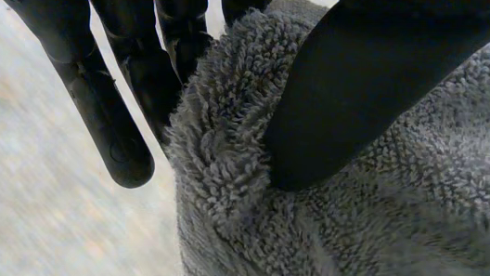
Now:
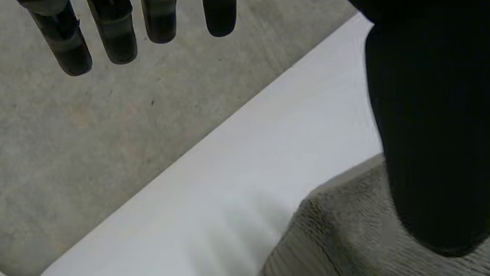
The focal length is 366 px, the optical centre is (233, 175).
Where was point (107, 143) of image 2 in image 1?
[121, 267]
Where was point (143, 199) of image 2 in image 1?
out of view
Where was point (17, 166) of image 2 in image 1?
out of view
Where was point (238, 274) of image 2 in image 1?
out of view
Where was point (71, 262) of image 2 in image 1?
out of view
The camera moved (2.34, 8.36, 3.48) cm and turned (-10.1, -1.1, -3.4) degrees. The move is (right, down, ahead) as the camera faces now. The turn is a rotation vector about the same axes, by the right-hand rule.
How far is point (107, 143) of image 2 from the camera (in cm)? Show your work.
Match in image 1: (121, 267)
Lens distortion: small
Corrected for the turn = (121, 267) rotated by (10.1, 1.1, 3.4) degrees = (128, 194)
Shift in y = 194 - 143 = 51 px
Pixels from centre = 194 - 175 = 19 px
Depth = (focal length × move down - pixels from centre × move ahead) / shift = (366 × 8.36 - 19 × 3.48) / 51 = (3059.76 - 66.12) / 51 = 2993.64 / 51 = 58.7 cm
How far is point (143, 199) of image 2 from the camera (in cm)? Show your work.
Match in image 1: out of view, so can't triangulate
Estimated depth ≈ 57.5 cm
